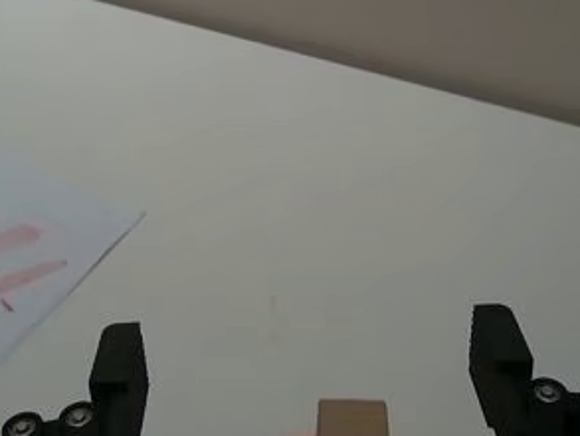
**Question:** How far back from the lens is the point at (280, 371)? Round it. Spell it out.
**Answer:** eleven inches

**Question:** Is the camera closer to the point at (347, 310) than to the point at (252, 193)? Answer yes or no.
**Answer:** yes

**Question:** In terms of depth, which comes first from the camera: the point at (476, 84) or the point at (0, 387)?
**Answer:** the point at (0, 387)

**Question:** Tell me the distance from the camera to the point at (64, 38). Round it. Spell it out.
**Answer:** seventeen inches

